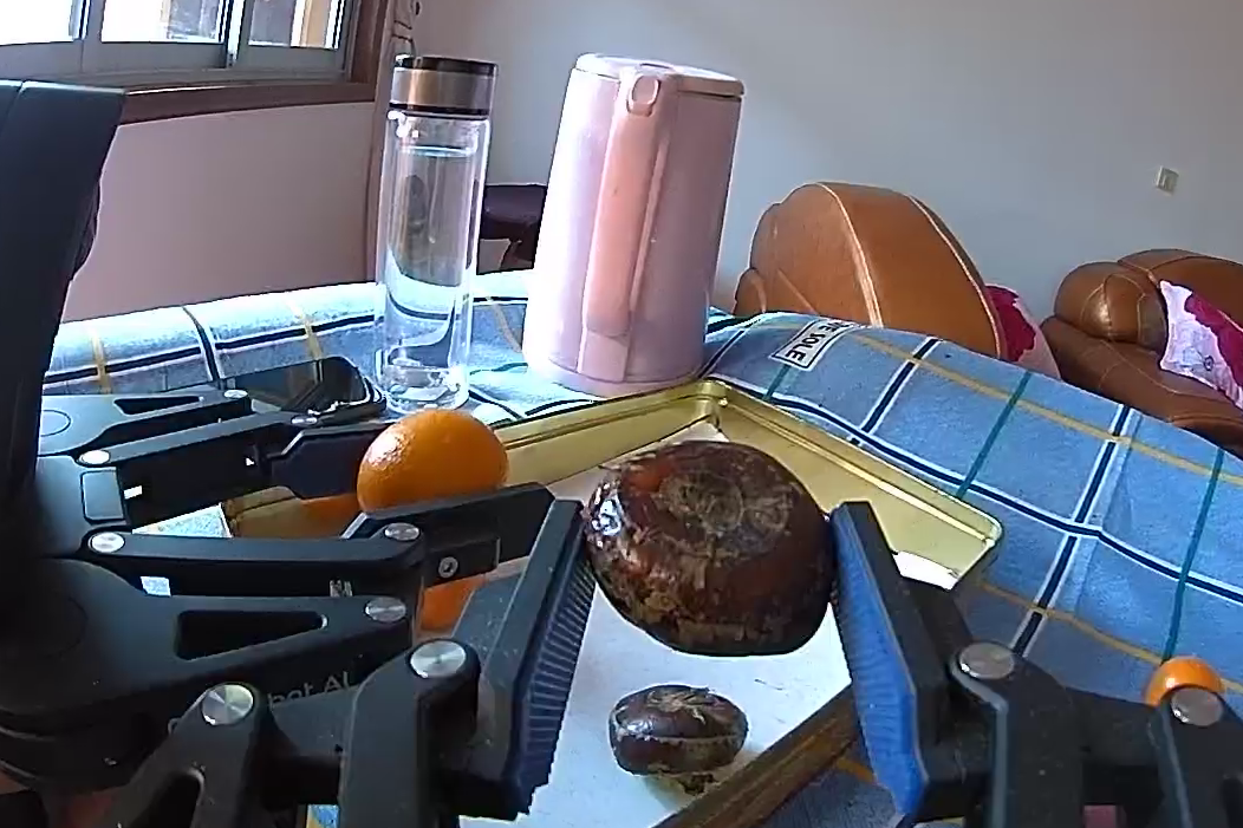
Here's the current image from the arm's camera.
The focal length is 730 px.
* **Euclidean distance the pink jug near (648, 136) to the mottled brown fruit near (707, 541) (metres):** 0.325
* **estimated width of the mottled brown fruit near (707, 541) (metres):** 0.037
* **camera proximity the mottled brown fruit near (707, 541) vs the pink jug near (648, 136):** mottled brown fruit
